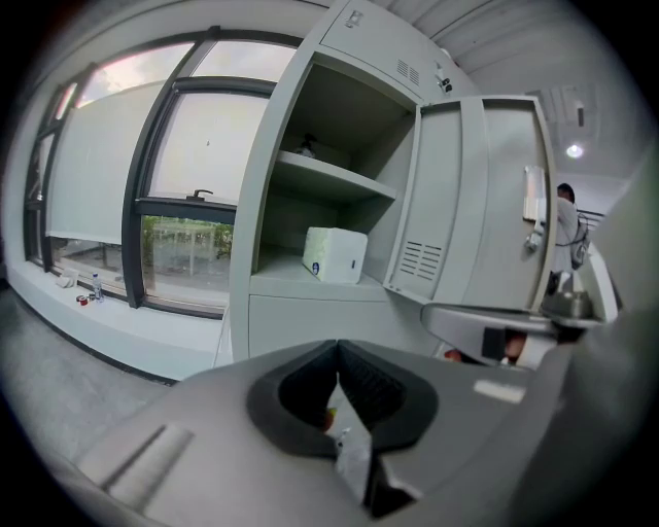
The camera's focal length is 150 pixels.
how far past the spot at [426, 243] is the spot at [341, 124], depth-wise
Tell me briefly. I'd say 5.0 in.
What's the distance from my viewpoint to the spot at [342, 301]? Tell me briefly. 10.4 in.
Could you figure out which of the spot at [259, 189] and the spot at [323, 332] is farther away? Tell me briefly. The spot at [323, 332] sits farther back.
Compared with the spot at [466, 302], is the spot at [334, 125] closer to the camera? no
